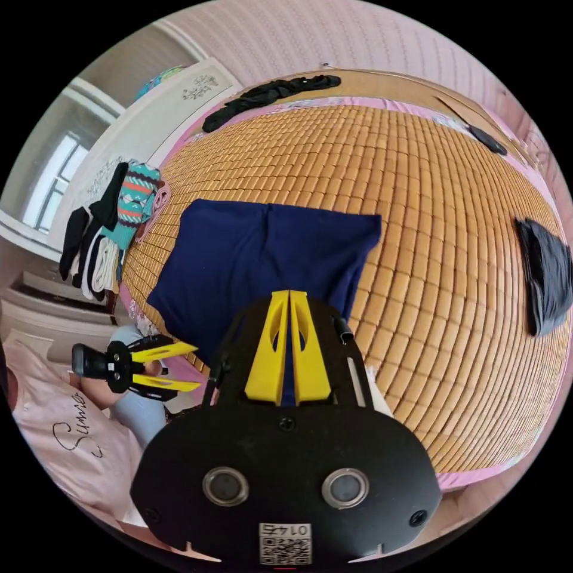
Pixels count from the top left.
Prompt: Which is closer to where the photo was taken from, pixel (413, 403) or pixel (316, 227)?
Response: pixel (413, 403)

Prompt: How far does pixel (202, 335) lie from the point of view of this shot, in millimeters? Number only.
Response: 273

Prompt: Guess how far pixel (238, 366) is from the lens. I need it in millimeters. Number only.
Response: 67

